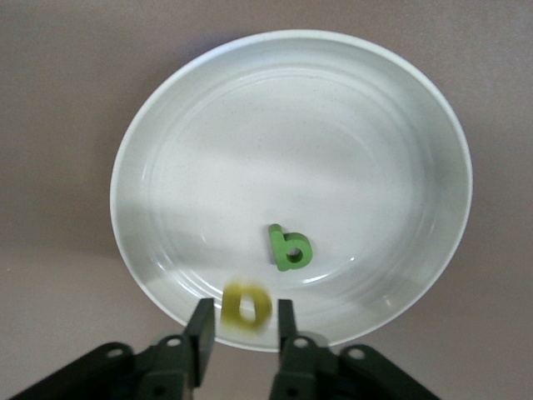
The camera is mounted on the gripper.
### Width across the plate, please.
191 mm

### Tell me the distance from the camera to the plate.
179 mm

